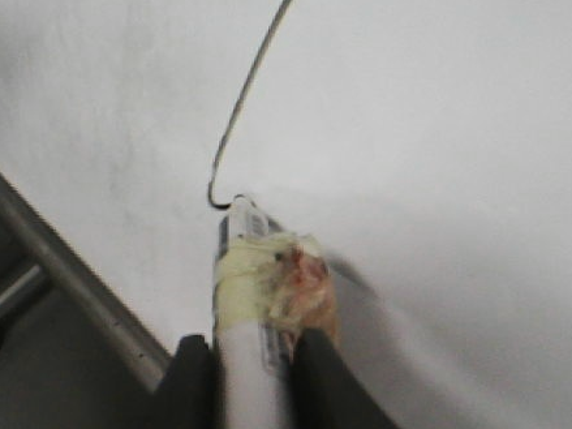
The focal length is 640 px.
Q: Give the range difference of point (x=65, y=291) relative to point (x=403, y=294). [cm] Number only.
A: 10.5
Q: Which is closer to where the photo was taken from, point (x=340, y=350) or point (x=503, y=299)?
A: point (x=503, y=299)
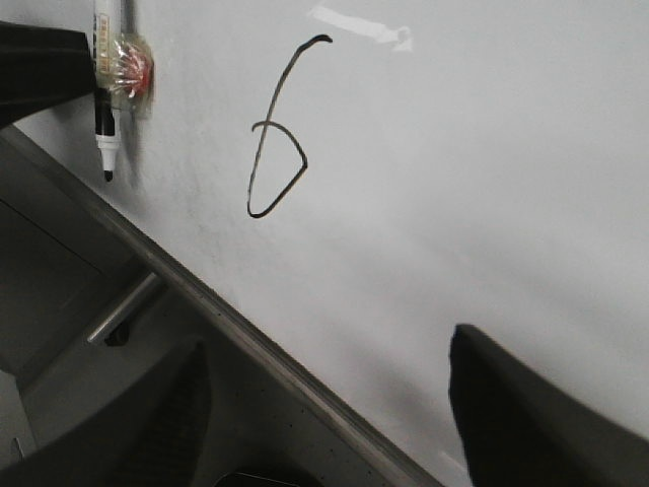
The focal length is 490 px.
Q: Which is closer to where the photo was taken from, point (x=355, y=277) or point (x=32, y=258)?
A: point (x=355, y=277)
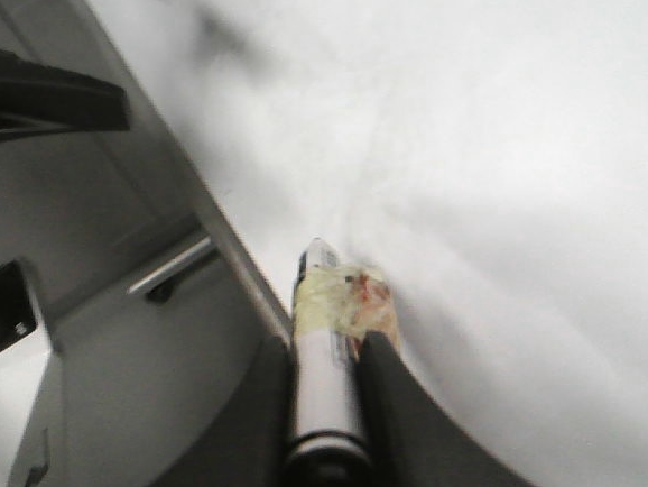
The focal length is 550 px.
Q: Which is closer to where the photo was taken from, point (x=253, y=281) or point (x=620, y=387)?
A: point (x=620, y=387)
